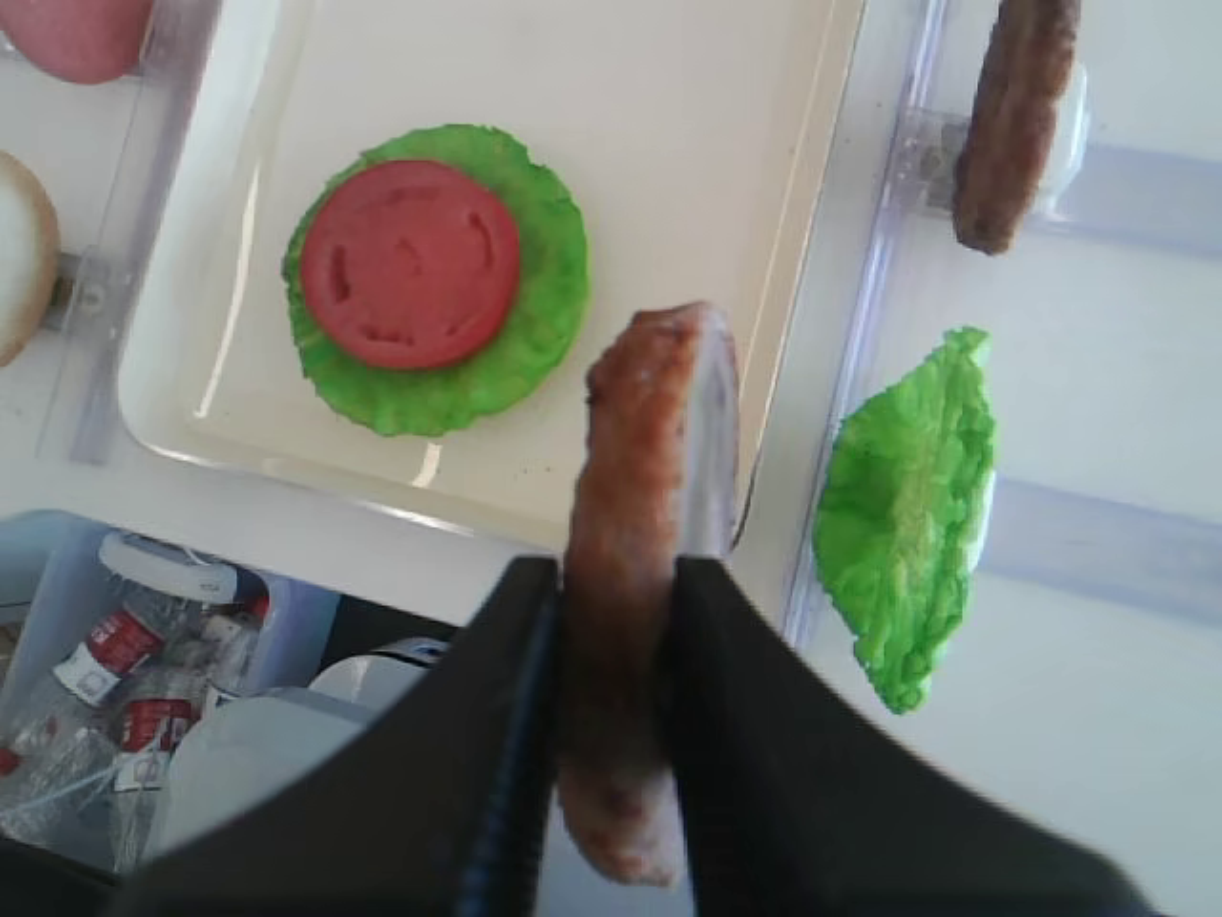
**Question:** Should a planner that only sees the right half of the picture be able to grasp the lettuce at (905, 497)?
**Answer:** Yes.

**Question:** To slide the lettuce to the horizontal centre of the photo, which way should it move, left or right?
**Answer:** Left.

